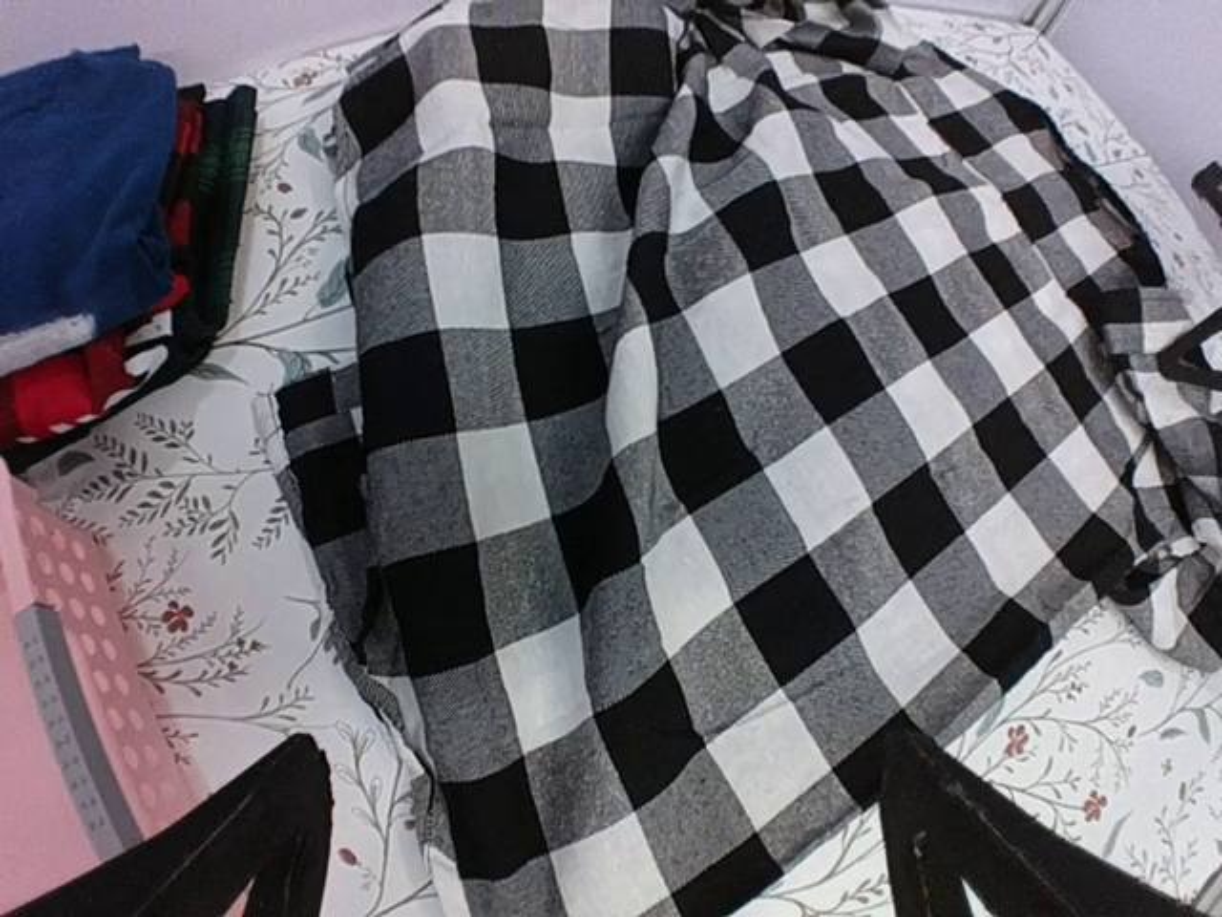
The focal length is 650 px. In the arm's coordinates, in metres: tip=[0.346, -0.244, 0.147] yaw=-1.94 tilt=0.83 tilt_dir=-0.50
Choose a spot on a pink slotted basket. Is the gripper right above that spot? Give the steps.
Pink slotted basket: at (96, 782)
Spot straight below the gripper: (557, 731)
Error right in the image ≈ -0.135 m
Error up in the image ≈ -0.027 m
Image right, in the arm's axes = (cos(yaw), sin(yaw)) = (cos(-1.94), sin(-1.94)) = (-0.361, -0.933)
Image up, in the arm's axes = (-sin(yaw), cos(yaw)) = (0.933, -0.361)
Move = error right × image right + error up × image up = -0.135 × (-0.361, -0.933) + (-0.027) × (0.933, -0.361) = (0.024, 0.136) m
Target = tip + move = (0.346, -0.244) + (0.024, 0.136) = (0.370, -0.108) m
Length of the move = √(0.024² + 0.136²) = 0.138 m
Lined up (within 0.02 m)? 0.138 ≥ 0.02, so no
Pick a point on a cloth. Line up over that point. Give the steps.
Cloth: at (86, 119)
Spot straight below the gripper: (557, 731)
Error right in the image ≈ -0.227 m
Error up in the image ≈ 0.225 m
Image right, in the arm's axes = (cos(yaw), sin(yaw)) = (cos(-1.94), sin(-1.94)) = (-0.361, -0.933)
Image up, in the arm's axes = (-sin(yaw), cos(yaw)) = (0.933, -0.361)
Move = error right × image right + error up × image up = -0.227 × (-0.361, -0.933) + 0.225 × (0.933, -0.361) = (0.292, 0.131) m
Target = tip + move = (0.346, -0.244) + (0.292, 0.131) = (0.638, -0.113) m
Length of the move = √(0.292² + 0.131²) = 0.320 m
Lined up already (within 0.02 m)? 0.320 ≥ 0.02, so no
